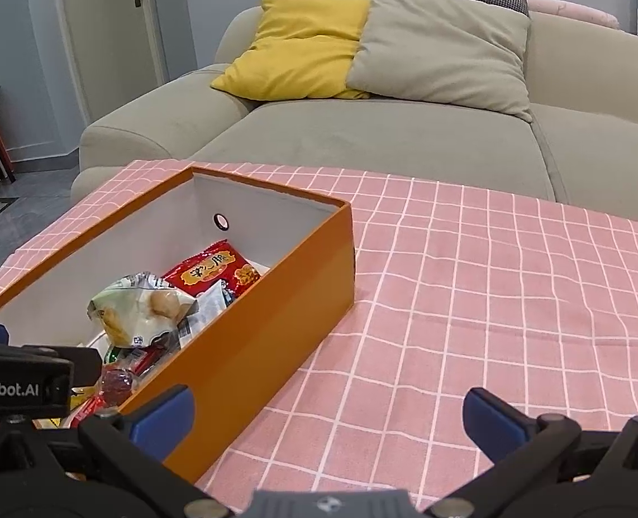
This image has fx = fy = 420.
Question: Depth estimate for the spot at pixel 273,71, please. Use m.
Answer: about 0.984 m

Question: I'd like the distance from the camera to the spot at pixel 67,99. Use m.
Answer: about 1.941 m

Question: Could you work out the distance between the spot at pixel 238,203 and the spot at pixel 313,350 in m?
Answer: about 0.176 m

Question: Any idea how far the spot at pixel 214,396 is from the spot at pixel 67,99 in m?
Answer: about 2.391 m

